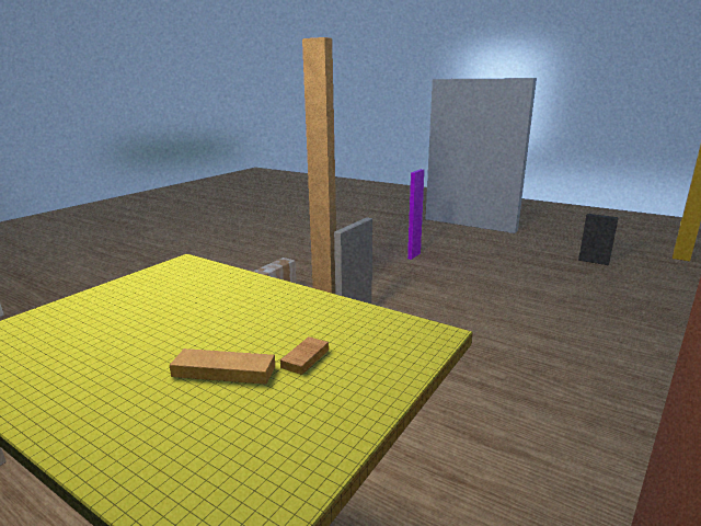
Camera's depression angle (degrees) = 21
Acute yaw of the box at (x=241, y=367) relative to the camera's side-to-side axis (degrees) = 8
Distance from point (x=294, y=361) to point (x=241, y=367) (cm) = 8.2
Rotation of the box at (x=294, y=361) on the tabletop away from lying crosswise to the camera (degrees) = 62
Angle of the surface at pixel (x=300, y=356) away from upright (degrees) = 89
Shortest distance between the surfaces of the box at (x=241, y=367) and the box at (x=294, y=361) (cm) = 0.9
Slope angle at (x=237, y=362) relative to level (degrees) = 0
